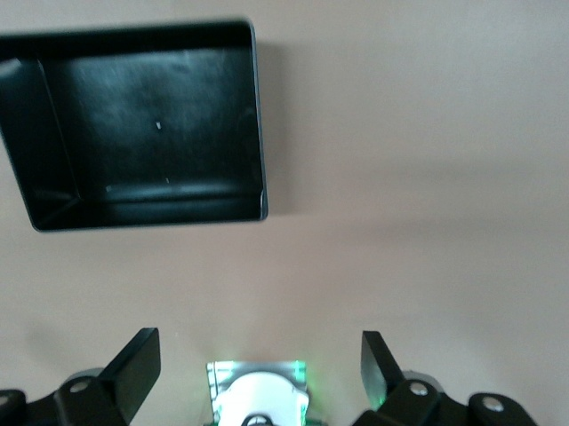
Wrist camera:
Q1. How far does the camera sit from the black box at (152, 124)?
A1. 20.2 in

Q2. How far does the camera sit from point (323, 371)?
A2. 26.8 in

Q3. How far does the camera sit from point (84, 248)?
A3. 23.1 in

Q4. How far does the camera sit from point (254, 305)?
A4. 24.6 in

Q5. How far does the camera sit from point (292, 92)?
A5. 19.5 in

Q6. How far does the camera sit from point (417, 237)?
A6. 22.7 in

